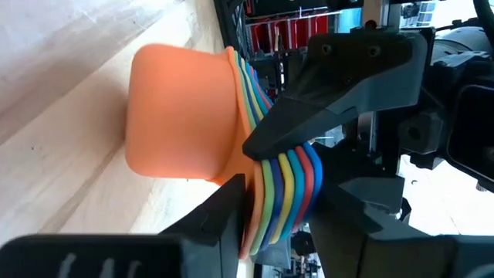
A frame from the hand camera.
Moving straight along its axis, the tool tip reaches the level of the measuring cups at [181, 116] after 0.021 m.
From the fingertips, the distance to the rainbow handles at [282, 182] comes to 0.022 m.
To bring the jaws onto the measuring cups at [181, 116] vertically in the wrist view, the gripper should travel 0.024 m up.
Measured left/right from the fingertips, the measuring cups at [181, 116] sits 0.042 m left.
